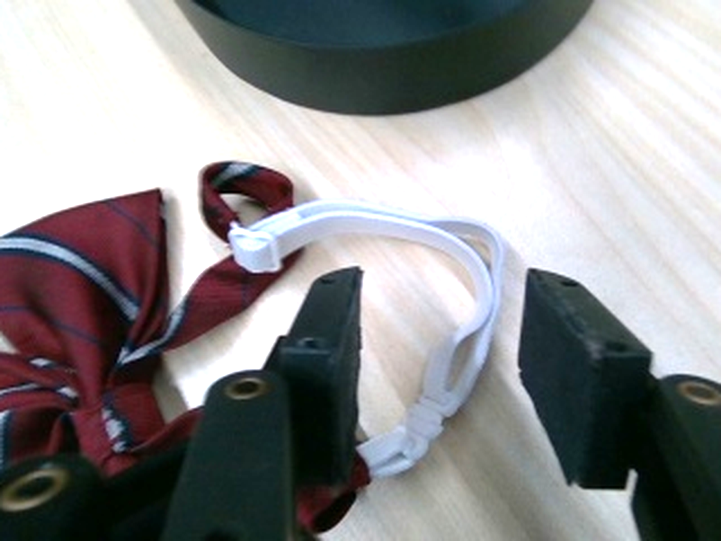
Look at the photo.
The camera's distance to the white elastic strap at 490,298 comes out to 0.127 m.
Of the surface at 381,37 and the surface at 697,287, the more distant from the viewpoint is the surface at 381,37.
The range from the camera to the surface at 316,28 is 0.159 m.
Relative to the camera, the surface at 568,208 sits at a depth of 0.133 m.
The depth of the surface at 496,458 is 0.118 m.
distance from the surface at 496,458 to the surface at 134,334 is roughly 0.100 m
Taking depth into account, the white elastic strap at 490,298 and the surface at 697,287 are 0.054 m apart.
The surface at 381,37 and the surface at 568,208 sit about 0.079 m from each other.
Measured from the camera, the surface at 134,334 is 0.136 m away.
